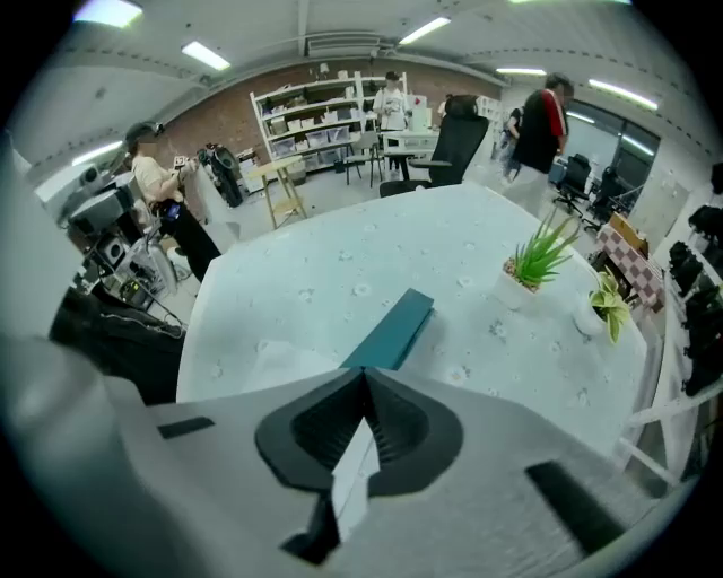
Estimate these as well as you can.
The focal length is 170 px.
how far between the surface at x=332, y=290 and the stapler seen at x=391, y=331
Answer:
12.0 cm
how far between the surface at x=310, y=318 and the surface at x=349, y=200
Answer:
235.3 cm
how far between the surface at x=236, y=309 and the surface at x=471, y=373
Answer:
32.8 cm
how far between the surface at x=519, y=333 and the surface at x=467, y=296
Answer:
8.3 cm
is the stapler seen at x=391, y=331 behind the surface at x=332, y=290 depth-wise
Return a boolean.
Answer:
false
